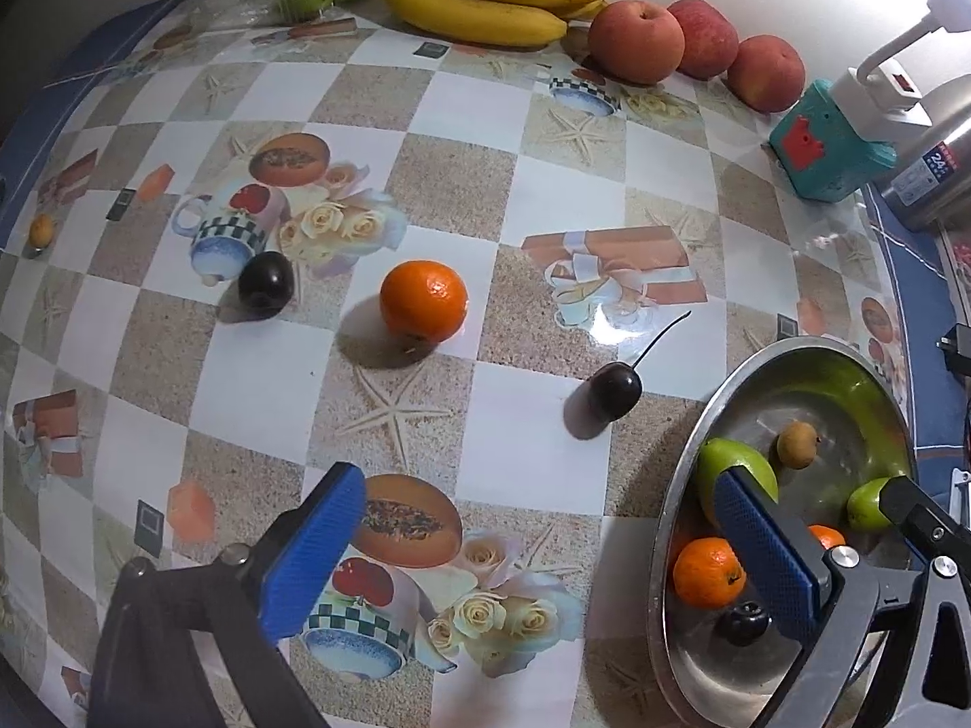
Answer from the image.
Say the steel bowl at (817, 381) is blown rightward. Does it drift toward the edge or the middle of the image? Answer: the edge
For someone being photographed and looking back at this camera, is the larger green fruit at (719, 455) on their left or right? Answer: left
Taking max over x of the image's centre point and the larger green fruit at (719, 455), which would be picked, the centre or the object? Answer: the object
